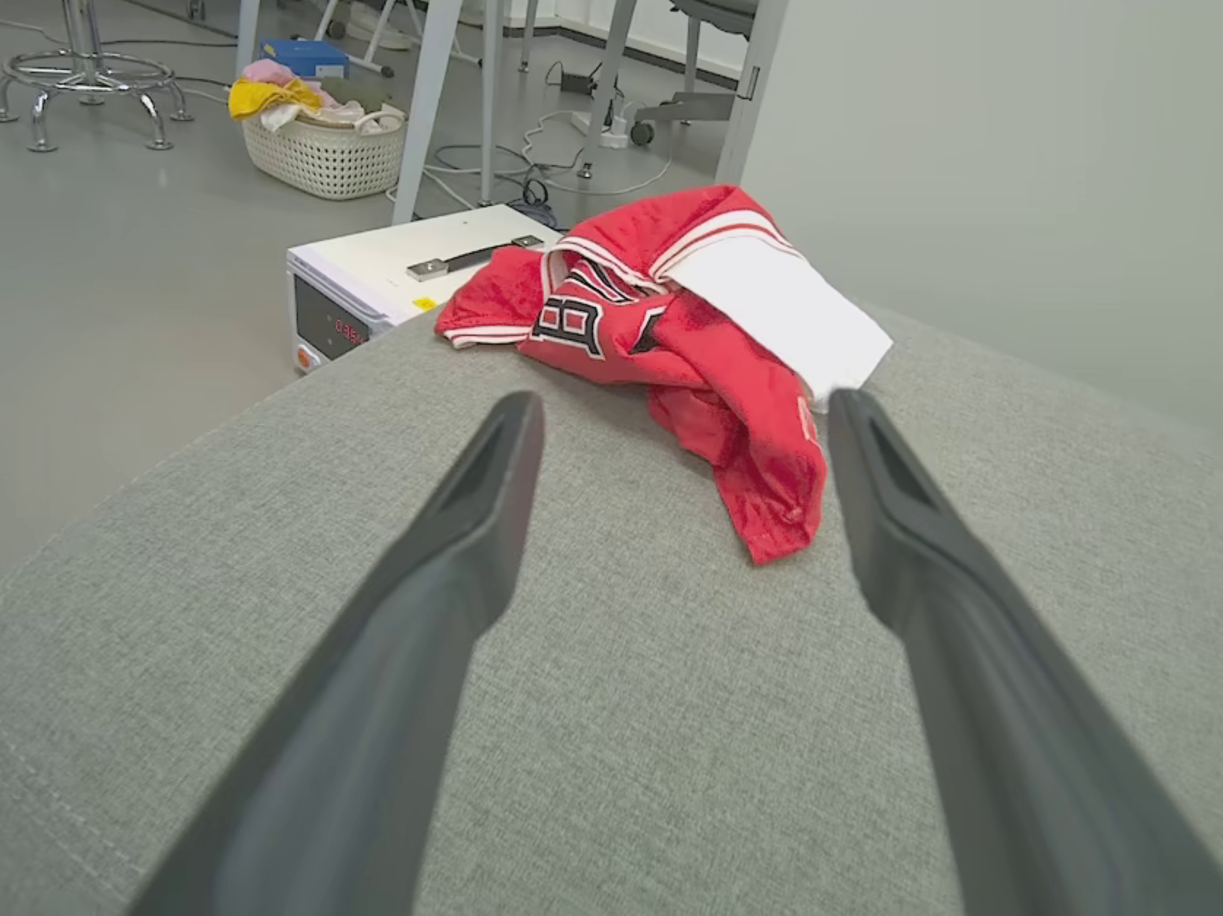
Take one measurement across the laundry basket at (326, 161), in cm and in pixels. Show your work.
Real span ≈ 13.3 cm
Edges: (324, 124), (329, 198)
Span in the image = √((329 − 324)² + (198 − 124)²) = 74 px
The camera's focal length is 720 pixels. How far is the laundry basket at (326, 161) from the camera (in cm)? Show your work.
Depth = focal length × real span ÷ span in the image = 720 × 13.3 ÷ 74 = 129.4 cm
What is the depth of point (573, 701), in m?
0.23
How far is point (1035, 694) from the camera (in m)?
0.06
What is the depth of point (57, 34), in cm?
204.8
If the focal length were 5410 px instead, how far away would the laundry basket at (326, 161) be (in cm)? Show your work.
Depth = focal length × real span ÷ span in the image = 5410 × 13.3 ÷ 74 = 972.3 cm
